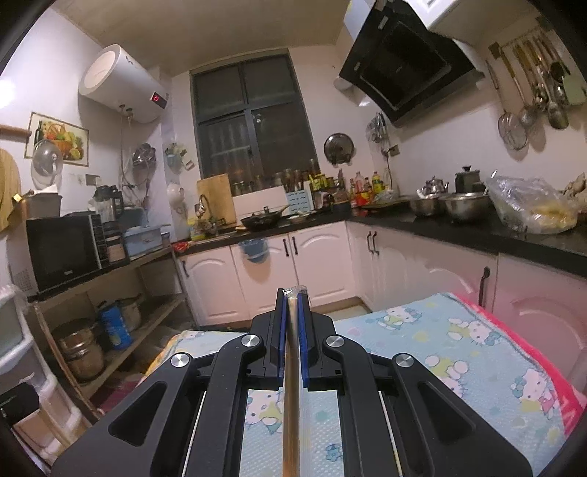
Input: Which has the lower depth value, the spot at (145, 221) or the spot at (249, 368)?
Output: The spot at (249, 368).
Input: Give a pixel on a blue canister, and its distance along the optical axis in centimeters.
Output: (114, 328), 72 centimetres
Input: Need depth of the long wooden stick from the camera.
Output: Approximately 9 centimetres.
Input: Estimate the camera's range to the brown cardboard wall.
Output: The camera can't see the brown cardboard wall from here.
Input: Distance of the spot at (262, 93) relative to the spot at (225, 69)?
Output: Approximately 62 centimetres.
